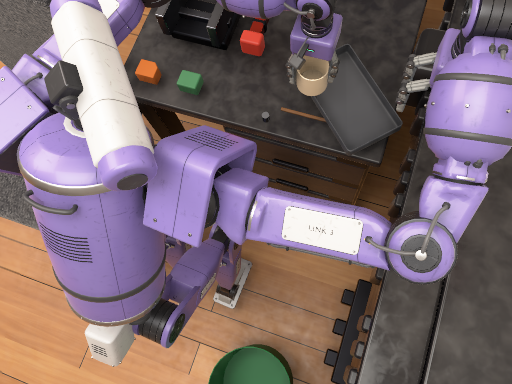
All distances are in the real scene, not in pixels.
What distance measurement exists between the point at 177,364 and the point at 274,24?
4.402 feet

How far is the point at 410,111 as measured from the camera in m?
2.02

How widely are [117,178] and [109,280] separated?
0.981ft

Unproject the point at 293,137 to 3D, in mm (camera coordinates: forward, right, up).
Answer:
(1197, 101, 147)

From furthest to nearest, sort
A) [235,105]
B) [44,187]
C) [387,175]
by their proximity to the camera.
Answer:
[387,175]
[235,105]
[44,187]

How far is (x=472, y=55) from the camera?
0.59m

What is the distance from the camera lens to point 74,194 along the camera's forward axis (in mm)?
673

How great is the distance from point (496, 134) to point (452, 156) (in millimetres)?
60

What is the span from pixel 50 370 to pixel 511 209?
1.80 meters

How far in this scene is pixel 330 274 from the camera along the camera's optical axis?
183.8 cm

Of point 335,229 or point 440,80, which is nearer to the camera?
point 440,80

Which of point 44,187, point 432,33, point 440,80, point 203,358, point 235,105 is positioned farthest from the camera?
point 203,358

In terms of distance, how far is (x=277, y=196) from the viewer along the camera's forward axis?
0.70m

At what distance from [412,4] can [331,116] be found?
0.43 meters

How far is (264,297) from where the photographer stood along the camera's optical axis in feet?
6.03

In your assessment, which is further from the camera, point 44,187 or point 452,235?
point 44,187

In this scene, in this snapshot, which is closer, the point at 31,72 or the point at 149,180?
the point at 149,180

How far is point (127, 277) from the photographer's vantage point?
0.84 meters

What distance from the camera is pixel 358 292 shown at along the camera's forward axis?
1719 mm

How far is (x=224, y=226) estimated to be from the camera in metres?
0.73

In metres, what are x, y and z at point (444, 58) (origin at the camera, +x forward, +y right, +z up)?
(0.685, 0.292, 0.207)

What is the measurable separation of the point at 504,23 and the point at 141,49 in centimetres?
103.1

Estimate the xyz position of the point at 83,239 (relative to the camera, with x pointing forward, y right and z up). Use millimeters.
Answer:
(739, -288, -79)
